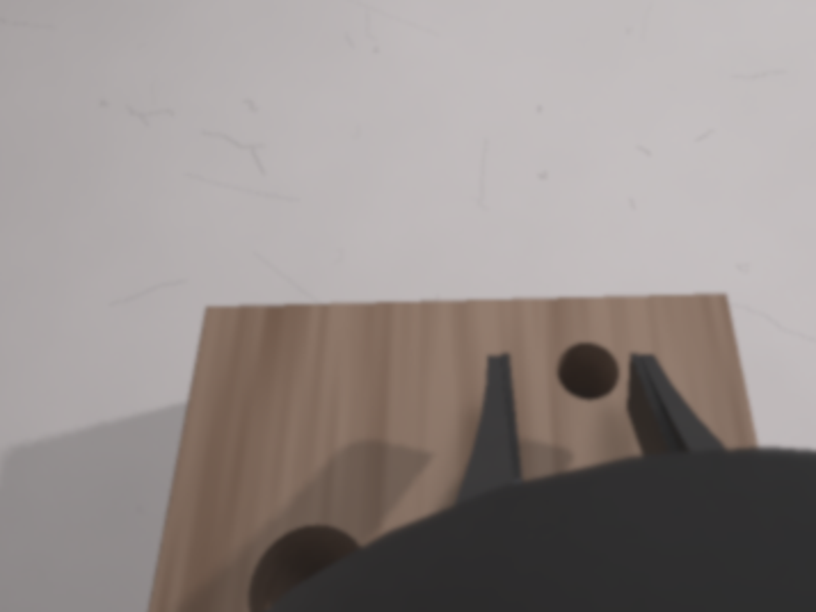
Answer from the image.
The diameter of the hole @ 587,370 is 1.0 centimeters.
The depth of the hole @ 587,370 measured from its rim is 2.0 centimeters.
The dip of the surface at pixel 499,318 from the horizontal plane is 0 degrees.
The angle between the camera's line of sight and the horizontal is 61 degrees.
